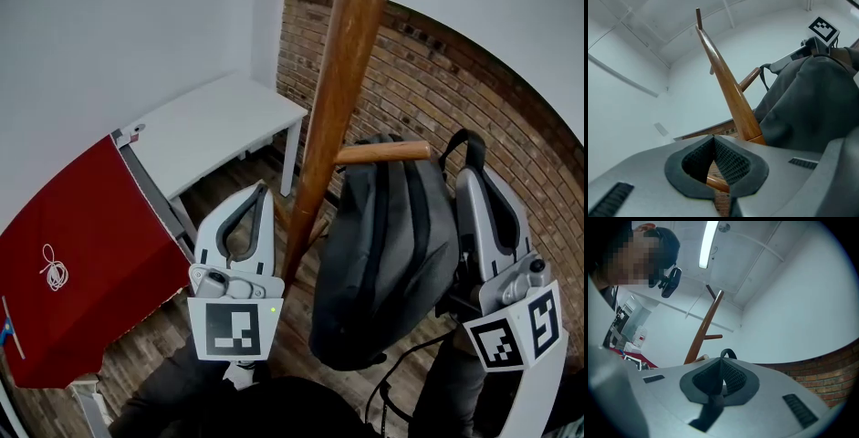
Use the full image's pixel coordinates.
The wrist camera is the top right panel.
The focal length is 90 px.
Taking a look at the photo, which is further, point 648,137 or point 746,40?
point 746,40

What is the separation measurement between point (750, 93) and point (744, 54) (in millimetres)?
583

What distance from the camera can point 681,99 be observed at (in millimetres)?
1210

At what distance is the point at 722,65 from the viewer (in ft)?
0.54

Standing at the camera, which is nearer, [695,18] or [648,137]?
[648,137]

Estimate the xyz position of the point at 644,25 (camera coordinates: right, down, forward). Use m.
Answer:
(-1.420, -1.464, 0.700)

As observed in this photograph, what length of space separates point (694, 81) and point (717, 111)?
618 mm

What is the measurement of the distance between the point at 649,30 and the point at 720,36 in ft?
4.57

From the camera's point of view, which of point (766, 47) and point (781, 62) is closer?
point (781, 62)

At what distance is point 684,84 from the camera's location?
4.108 feet

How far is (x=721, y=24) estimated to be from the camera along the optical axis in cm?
121.6

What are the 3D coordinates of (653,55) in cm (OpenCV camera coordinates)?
(-155.5, -113.2, 128.5)

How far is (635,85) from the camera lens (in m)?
0.85

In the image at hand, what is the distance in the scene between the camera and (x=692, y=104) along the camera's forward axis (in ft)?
3.69

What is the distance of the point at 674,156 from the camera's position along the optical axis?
0.07 m

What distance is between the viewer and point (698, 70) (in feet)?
4.01

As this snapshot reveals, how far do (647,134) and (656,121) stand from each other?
24.8 centimetres
